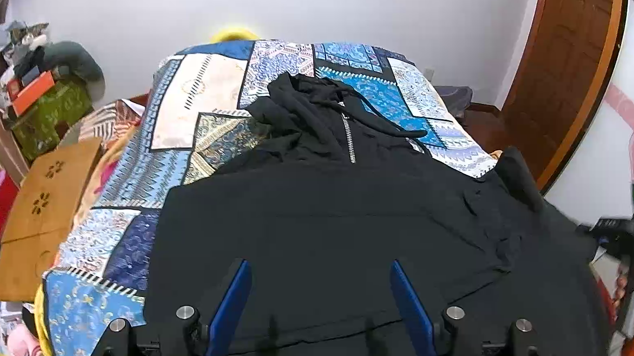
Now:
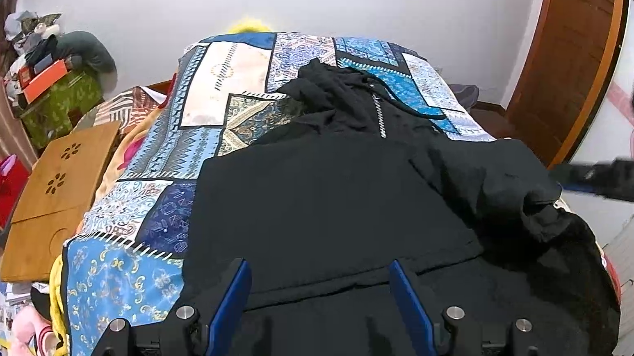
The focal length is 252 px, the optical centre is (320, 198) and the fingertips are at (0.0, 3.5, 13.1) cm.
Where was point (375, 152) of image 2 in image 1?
[342, 179]
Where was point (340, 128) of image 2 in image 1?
[302, 155]
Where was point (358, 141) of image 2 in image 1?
[321, 169]
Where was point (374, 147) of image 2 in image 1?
[339, 175]
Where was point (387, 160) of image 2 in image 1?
[356, 186]
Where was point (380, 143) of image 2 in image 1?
[347, 171]
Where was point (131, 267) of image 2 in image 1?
[100, 303]
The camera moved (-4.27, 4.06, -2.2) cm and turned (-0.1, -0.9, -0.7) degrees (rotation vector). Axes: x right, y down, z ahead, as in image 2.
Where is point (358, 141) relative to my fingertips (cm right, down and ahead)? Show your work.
Match in image 1: (321, 169)
Lens distortion: small
Without the rotation = (321, 169) rotated by (0.1, 0.9, 0.7) degrees = (325, 169)
Shift in x = 325 - 358 = -33 px
Pixels from centre = 325 - 320 = 5 px
Depth = (focal length * move right - pixels from centre * move ahead) / shift = (252 * (-4.27) - 5 * (-2.2)) / (-33) = (-1076.04 - (-11)) / (-33) = -1065.04 / (-33) = 32.3 cm
Right of the camera: about 4.9 cm
Down from the camera: about -7.5 cm
Offset = (right, down, depth) - fingertips = (4.9, -7.5, 32.3) - (0.0, 3.5, 13.1) = (4.9, -11.0, 19.2) cm
Is that point where the fingertips would close? no
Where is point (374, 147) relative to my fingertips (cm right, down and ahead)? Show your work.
Match in image 1: (339, 175)
Lens distortion: small
Without the rotation = (339, 175) rotated by (0.1, 0.9, 0.7) degrees = (343, 175)
Shift in x = 343 - 374 = -31 px
Pixels from centre = 343 - 320 = 23 px
Depth = (focal length * move right - pixels from centre * move ahead) / shift = (252 * (-4.27) - 23 * (-2.2)) / (-31) = (-1076.04 - (-50.6)) / (-31) = -1025.44 / (-31) = 33.1 cm
Right of the camera: about 7.2 cm
Down from the camera: about -6.9 cm
Offset = (right, down, depth) - fingertips = (7.2, -6.9, 33.1) - (0.0, 3.5, 13.1) = (7.2, -10.4, 20.0) cm
Is that point where the fingertips would close? no
